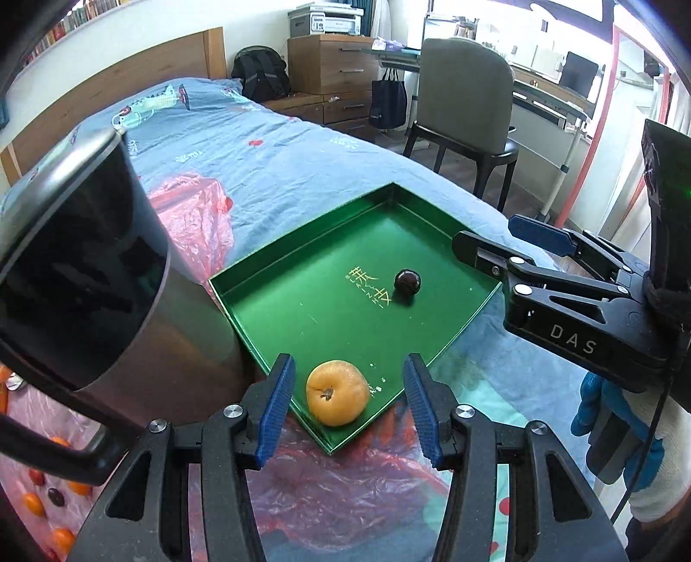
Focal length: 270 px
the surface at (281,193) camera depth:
41.4 centimetres.
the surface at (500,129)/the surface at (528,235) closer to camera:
The surface at (528,235).
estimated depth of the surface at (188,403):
15.1 centimetres.
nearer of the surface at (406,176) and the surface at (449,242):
The surface at (449,242).
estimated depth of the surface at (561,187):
106.4 centimetres.
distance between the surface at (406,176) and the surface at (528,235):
33.7 centimetres.
